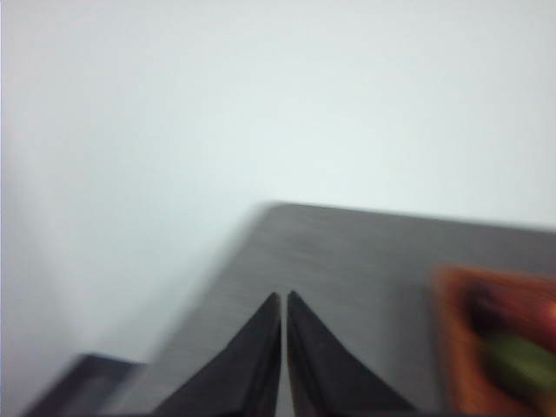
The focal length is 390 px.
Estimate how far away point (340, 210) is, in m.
0.865
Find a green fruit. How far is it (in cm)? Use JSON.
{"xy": [518, 364], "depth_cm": 39.6}
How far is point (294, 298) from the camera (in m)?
0.119
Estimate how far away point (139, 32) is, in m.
0.757
